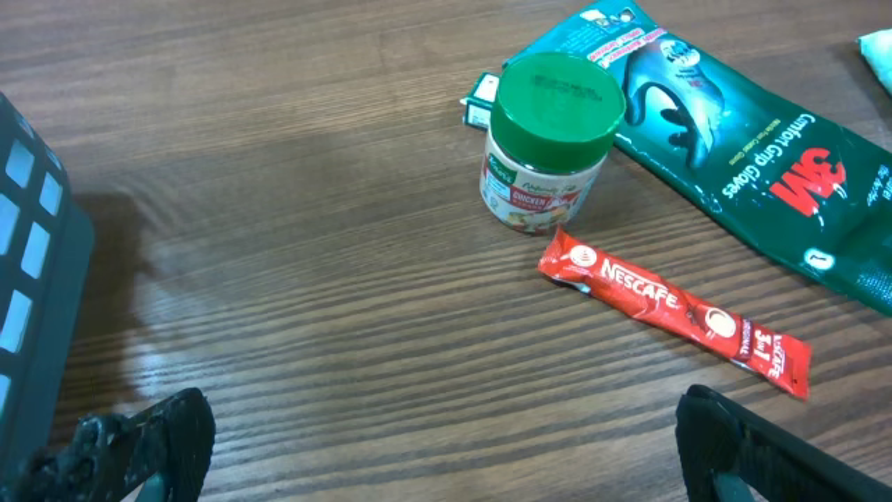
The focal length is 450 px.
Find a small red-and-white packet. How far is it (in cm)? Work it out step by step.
Location: (655, 301)
Edge pixels: (547, 248), (808, 373)
Size in the image = √((808 - 547)² + (373 - 248)²) = 289 px
Real size ≈ 15.3 cm
Depth = focal length · real size / size in the image = 450 · 15.3 / 289 = 23.8 cm
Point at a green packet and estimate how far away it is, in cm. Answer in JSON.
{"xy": [788, 179], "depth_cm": 29.4}
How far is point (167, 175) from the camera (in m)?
0.301
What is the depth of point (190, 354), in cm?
24.4
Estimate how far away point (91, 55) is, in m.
0.358
